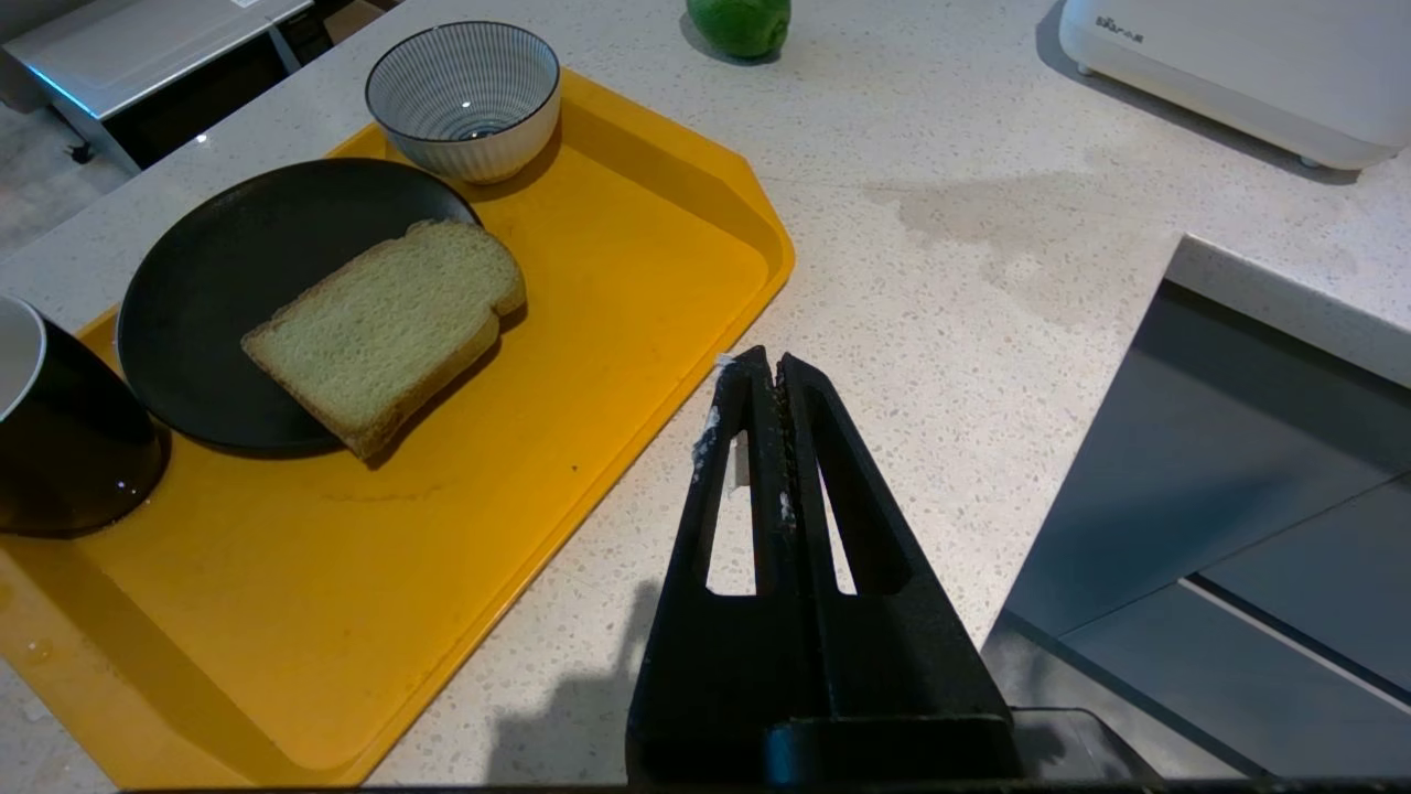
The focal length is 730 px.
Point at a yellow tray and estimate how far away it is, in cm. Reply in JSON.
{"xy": [617, 363], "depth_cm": 40.7}
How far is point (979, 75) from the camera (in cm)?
54.2
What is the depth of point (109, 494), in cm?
34.4
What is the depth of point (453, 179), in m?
0.442
